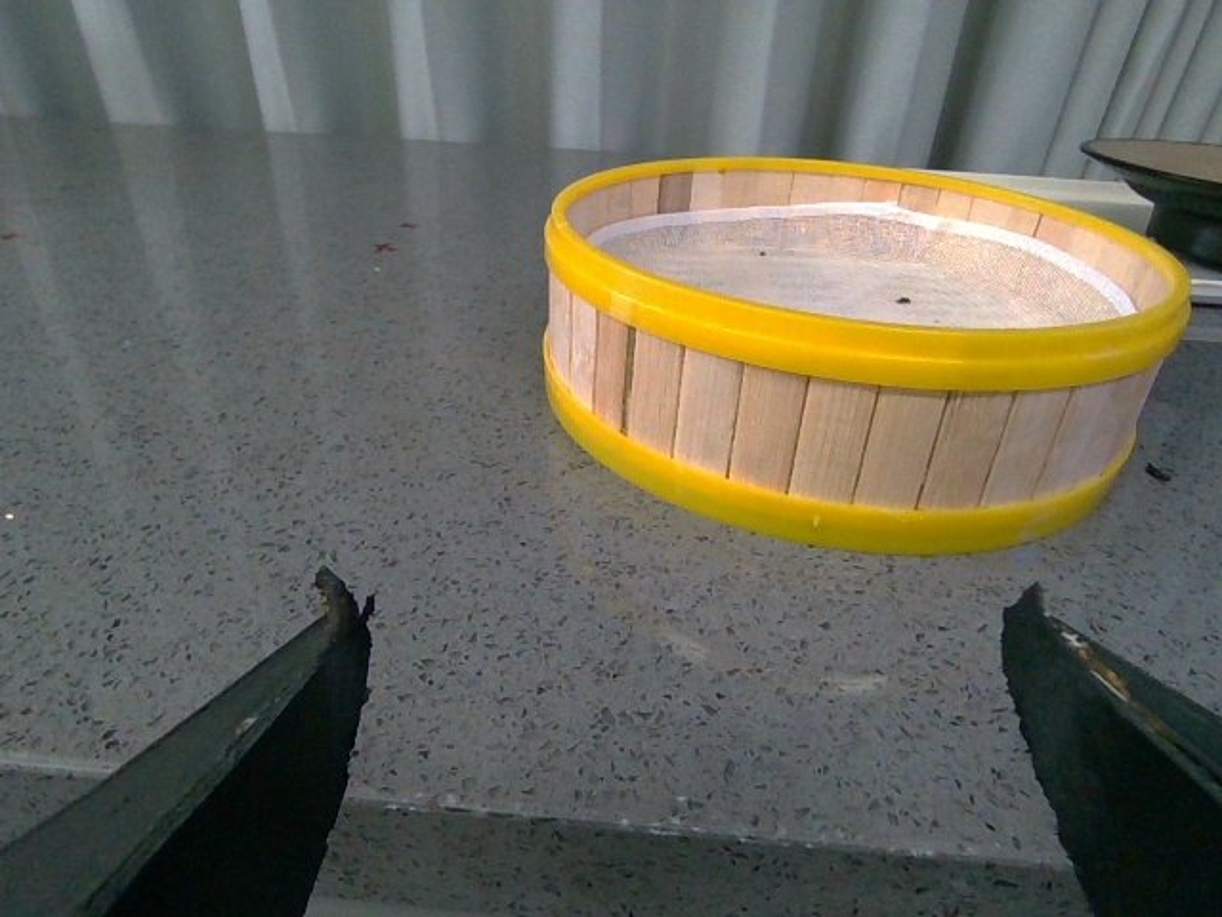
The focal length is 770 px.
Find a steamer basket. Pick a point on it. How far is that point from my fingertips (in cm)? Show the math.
Where the fingertips would meet: pixel (676, 630), depth ≈ 10.2 cm
Steamer basket: pixel (837, 430), depth ≈ 20.1 cm
Forward = object depth − fingertip depth = 20.1 − 10.2 = 9.9 cm
Right of the fingertips ≈ 5.1 cm
Down from the fingertips ≈ -3.2 cm
Total distance = √(forward² + right² + down²) = √(9.9² + 5.1² + (-3.2)²) = 11.6 cm
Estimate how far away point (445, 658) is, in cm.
17.9
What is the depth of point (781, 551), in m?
0.219
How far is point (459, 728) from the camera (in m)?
0.163
